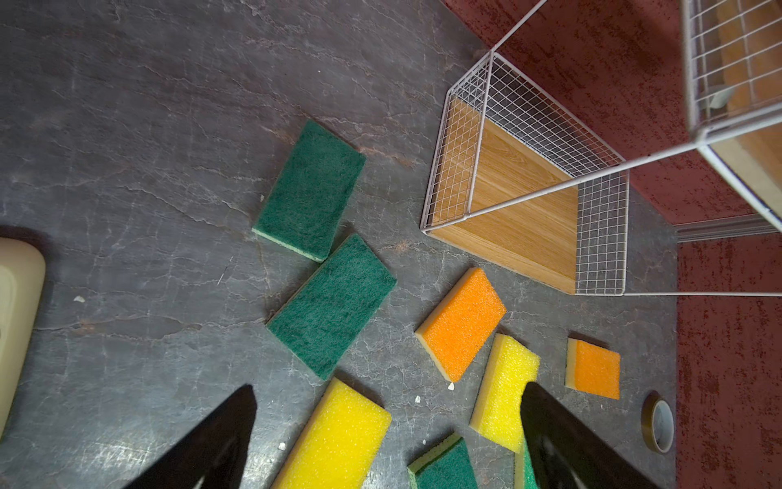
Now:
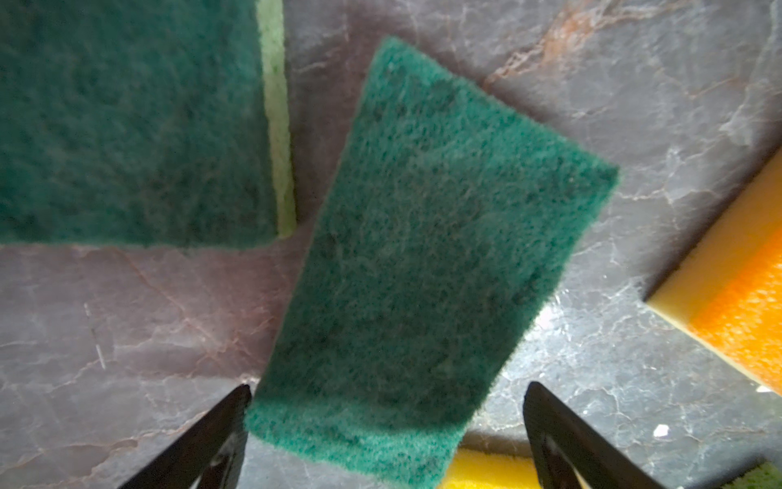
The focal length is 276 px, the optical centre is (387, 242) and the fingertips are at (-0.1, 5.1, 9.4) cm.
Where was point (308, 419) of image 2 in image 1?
[294, 327]
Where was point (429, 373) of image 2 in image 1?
[339, 323]
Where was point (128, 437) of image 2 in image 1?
[199, 323]
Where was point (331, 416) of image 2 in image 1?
[302, 328]
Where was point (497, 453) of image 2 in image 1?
[355, 390]
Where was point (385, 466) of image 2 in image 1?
[312, 360]
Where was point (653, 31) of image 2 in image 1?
[419, 254]
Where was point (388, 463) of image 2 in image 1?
[314, 358]
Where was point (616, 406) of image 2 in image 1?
[402, 379]
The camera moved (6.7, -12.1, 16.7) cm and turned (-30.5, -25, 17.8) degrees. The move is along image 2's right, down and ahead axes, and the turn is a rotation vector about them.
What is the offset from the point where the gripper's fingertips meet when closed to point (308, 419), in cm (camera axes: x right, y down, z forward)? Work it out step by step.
Match in image 1: (294, 327)
Lens distortion: small
With the camera's turn undone = (294, 327) rotated by (30.5, 25, -17.8) degrees = (425, 180)
Disparity in y = 180 − 419 = -239 px
Pixels from centre = 180 − 242 = -62 px
Depth = (focal length × move down − pixels from centre × move ahead) ÷ disparity = (276 × (-12.1) − (-62) × 16.7) ÷ (-239) = (-3339.6 − (-1035.4)) ÷ (-239) = -2304.2 ÷ (-239) = 9.6 cm
Right of the camera ≈ -2.8 cm
Down from the camera ≈ 5.8 cm
Offset = (right, down, depth) − fingertips = (-2.8, 5.8, 9.6) − (-0.1, 5.1, 9.4) = (-2.7, 0.7, 0.2) cm
Between the fingers? maybe
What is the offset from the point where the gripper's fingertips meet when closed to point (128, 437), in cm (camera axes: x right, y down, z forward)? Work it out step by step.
Match in image 1: (199, 323)
Lens distortion: small
With the camera's turn undone = (199, 323) rotated by (30.5, 25, -17.8) degrees = (352, 199)
Disparity in y = 199 − 437 = -238 px
Pixels from centre = 199 − 242 = -43 px
Depth = (focal length × move down − pixels from centre × move ahead) ÷ disparity = (276 × (-12.1) − (-43) × 16.7) ÷ (-238) = (-3339.6 − (-718.1)) ÷ (-238) = -2621.5 ÷ (-238) = 11.0 cm
Right of the camera ≈ -10.4 cm
Down from the camera ≈ 7.3 cm
Offset = (right, down, depth) − fingertips = (-10.4, 7.3, 11.0) − (-0.1, 5.1, 9.4) = (-10.3, 2.2, 1.6) cm
Between the fingers? no
